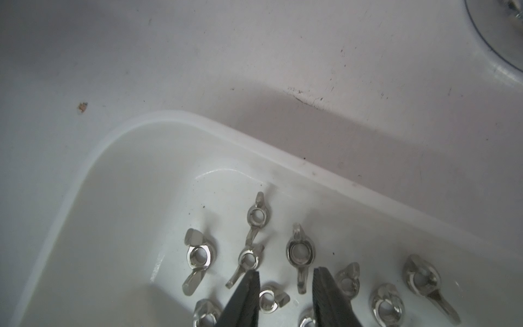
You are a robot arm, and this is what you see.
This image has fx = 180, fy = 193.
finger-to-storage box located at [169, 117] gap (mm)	89
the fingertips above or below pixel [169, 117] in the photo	below
